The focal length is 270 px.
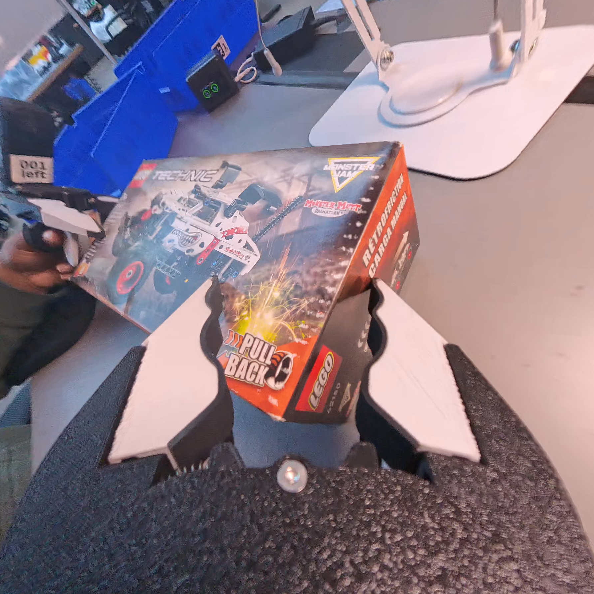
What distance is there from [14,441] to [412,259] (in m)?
0.486

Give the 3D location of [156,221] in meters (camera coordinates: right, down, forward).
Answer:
(-0.114, -0.061, 0.217)

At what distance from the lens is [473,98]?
0.248m

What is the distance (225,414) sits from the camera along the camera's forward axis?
7.2 centimetres

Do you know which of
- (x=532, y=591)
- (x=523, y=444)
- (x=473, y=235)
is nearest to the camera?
(x=532, y=591)

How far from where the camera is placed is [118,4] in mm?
3087

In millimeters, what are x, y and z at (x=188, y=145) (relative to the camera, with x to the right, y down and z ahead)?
(-203, -279, 503)

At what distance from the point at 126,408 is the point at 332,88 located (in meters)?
0.442

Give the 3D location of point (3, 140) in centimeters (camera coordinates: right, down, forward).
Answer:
(-29.2, -15.5, 26.8)

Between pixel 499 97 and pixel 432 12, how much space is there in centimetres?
21.3

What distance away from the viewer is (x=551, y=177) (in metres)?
0.192

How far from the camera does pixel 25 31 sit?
5.321 feet

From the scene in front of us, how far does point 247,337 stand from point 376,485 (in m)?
0.090

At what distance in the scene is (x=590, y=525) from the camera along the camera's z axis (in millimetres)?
116

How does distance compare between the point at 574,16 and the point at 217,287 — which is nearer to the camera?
the point at 217,287

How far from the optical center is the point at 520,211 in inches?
7.49

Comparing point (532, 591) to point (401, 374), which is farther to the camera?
point (401, 374)

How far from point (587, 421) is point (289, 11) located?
12.354ft

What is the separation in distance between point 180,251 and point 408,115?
0.835ft

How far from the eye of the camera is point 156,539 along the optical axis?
42 millimetres

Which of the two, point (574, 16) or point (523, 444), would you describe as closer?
point (523, 444)

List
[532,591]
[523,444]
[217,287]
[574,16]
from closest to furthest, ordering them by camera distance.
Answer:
[532,591] < [523,444] < [217,287] < [574,16]

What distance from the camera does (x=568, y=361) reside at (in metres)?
0.144
